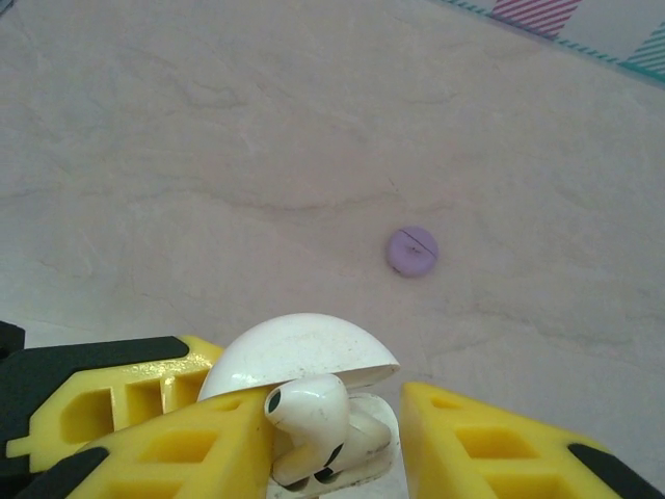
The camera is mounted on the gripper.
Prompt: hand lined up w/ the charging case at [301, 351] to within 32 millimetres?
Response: yes

